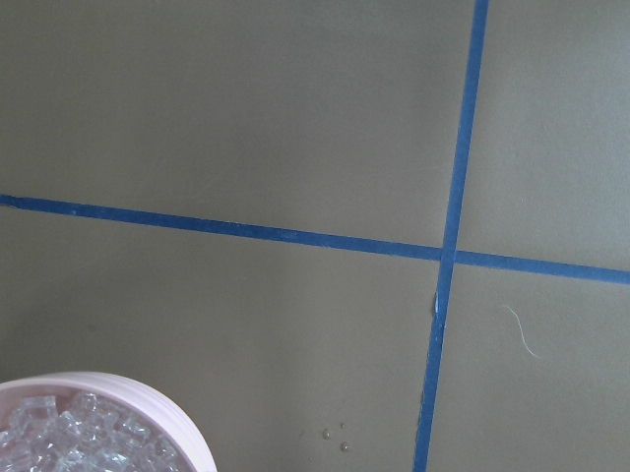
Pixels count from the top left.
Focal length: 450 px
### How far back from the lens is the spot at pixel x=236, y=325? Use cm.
It's roughly 34.7 cm from the lens.

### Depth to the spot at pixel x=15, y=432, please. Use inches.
It's roughly 12.1 in from the lens.

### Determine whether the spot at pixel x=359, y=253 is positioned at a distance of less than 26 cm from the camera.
no

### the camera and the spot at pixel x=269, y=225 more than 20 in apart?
no

